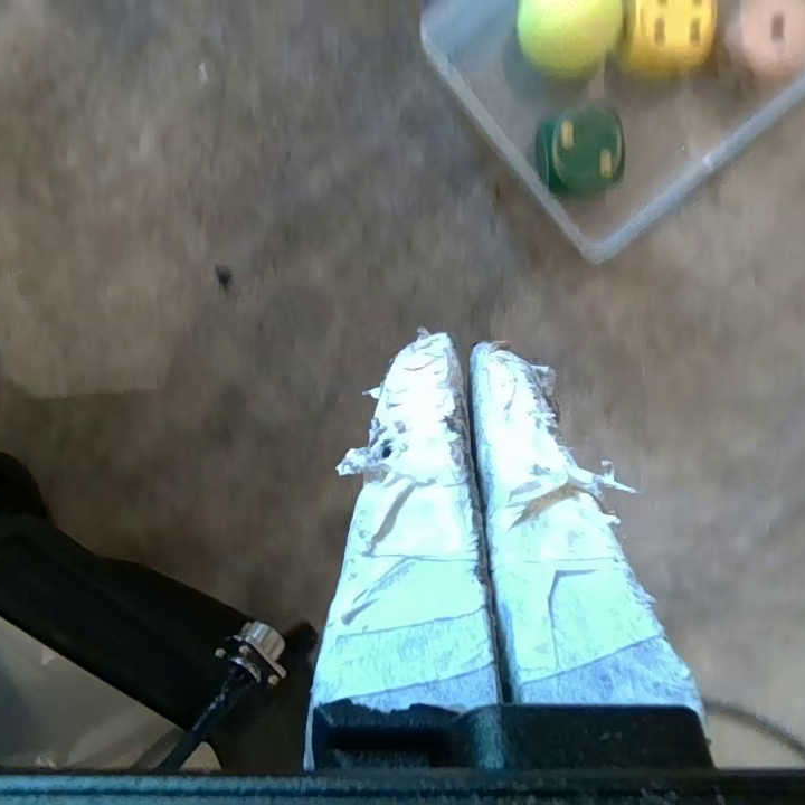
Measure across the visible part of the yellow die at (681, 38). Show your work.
Actual size ≈ 5.4 cm
Endpoints: (623, 38), (714, 38)
Apparent size = 714 − 623 = 91 px
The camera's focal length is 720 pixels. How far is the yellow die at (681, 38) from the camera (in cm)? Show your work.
Depth = focal length × actual size / apparent size = 720 × 5.4 / 91 = 42.7 cm
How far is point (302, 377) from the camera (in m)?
0.532
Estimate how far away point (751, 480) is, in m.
0.540
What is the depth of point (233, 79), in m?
0.493
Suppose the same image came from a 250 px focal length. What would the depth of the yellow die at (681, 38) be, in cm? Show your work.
Depth = focal length × actual size / apparent size = 250 × 5.4 / 91 = 14.8 cm
